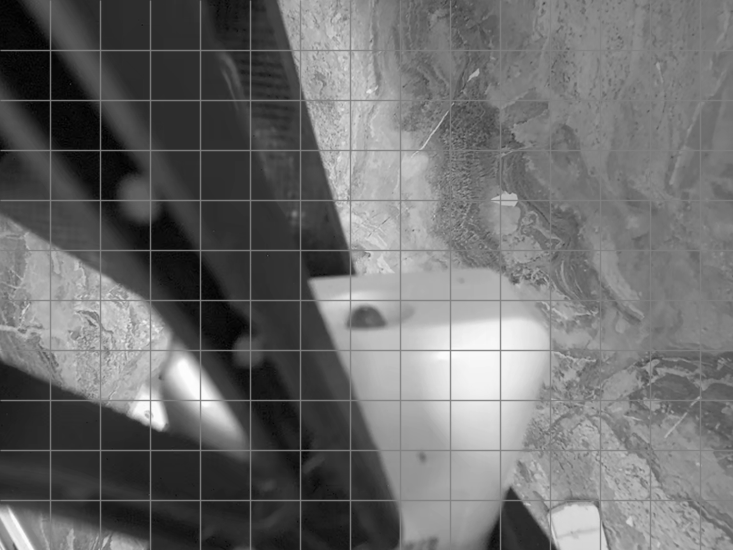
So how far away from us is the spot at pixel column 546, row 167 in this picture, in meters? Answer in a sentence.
The spot at pixel column 546, row 167 is at a depth of 0.223 m.
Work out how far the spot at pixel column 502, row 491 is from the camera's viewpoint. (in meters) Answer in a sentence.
The spot at pixel column 502, row 491 sits 0.069 m from the camera.
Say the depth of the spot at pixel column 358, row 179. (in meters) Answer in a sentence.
The range from the camera to the spot at pixel column 358, row 179 is 0.227 m.
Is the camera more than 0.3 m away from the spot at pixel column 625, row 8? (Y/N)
N
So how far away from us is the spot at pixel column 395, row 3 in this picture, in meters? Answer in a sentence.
Seen from the camera, the spot at pixel column 395, row 3 lies at a depth of 0.218 m.
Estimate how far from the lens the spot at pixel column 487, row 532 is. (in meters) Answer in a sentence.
The z-distance from the camera to the spot at pixel column 487, row 532 is 0.078 m.
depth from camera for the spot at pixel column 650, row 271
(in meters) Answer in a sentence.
The estimated depth of the spot at pixel column 650, row 271 from the camera is 0.226 m.
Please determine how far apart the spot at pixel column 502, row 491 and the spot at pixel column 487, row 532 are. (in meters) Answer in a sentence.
The segment joining the spot at pixel column 502, row 491 and the spot at pixel column 487, row 532 has a length of 0.014 m.
